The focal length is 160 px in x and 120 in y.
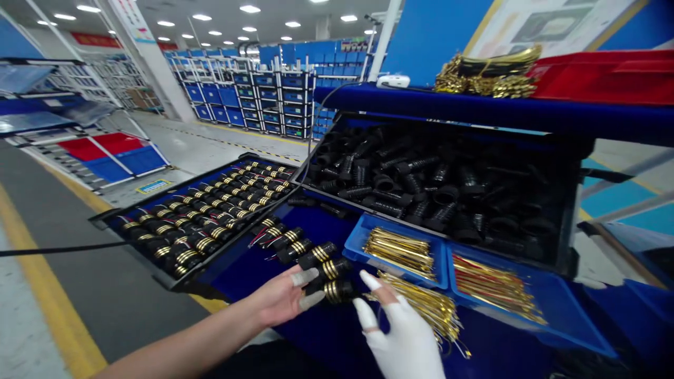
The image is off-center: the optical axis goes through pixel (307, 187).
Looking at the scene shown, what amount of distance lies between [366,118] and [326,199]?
0.391 meters

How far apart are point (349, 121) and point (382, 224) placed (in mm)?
459

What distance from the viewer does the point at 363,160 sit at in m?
0.441

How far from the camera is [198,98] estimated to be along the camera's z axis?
419.7cm

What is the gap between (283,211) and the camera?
21.56 inches

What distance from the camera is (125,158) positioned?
7.220 feet

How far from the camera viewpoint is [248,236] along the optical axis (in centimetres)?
44.7

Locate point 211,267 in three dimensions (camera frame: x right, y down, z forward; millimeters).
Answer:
(-227, 250, 388)

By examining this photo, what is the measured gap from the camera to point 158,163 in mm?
2500

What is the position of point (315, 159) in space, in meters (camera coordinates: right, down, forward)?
(0.024, -0.118, 0.508)

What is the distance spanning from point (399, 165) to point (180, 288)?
61.3cm

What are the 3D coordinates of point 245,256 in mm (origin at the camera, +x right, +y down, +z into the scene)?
(-159, 232, 421)

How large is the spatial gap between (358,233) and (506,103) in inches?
18.13

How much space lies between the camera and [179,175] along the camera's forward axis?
268.9 cm

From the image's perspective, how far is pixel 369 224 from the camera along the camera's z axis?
47.3 cm

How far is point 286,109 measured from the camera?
293.7 cm

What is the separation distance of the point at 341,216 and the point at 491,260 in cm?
34.9
